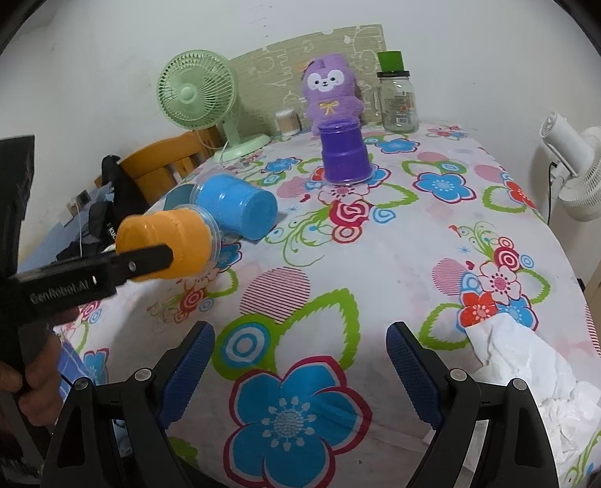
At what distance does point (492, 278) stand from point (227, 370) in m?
0.208

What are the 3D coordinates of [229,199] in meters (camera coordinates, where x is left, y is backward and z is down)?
(0.071, -0.233, -0.045)

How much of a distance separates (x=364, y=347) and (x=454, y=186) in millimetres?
232

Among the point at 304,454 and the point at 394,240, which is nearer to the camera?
the point at 304,454

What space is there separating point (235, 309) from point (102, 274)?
0.116m

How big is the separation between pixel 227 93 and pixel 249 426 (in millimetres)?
601

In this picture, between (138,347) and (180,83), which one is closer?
(138,347)

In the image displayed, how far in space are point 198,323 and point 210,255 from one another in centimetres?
10.7

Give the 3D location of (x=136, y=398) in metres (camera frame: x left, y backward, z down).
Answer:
(0.051, -0.051, 0.047)

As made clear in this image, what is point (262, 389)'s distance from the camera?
129 millimetres

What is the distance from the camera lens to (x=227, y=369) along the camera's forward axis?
14.5 cm

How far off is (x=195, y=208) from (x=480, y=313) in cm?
24.7

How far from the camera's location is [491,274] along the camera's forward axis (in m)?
0.145

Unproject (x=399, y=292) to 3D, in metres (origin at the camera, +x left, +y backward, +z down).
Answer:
(-0.071, -0.161, 0.034)

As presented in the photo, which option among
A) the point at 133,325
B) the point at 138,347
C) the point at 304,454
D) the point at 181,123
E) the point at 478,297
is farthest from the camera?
the point at 181,123

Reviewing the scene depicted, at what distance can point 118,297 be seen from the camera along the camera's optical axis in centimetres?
24.7

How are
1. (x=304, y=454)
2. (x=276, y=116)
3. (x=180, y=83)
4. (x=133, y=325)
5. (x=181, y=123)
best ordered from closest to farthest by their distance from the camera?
1. (x=304, y=454)
2. (x=133, y=325)
3. (x=180, y=83)
4. (x=181, y=123)
5. (x=276, y=116)

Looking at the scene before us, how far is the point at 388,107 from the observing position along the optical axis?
0.428 meters

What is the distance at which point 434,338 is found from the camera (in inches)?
4.95

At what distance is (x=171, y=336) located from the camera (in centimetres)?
17.9

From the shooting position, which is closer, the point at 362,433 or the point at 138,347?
the point at 362,433

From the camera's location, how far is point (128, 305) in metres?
0.230

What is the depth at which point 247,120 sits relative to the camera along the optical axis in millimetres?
681
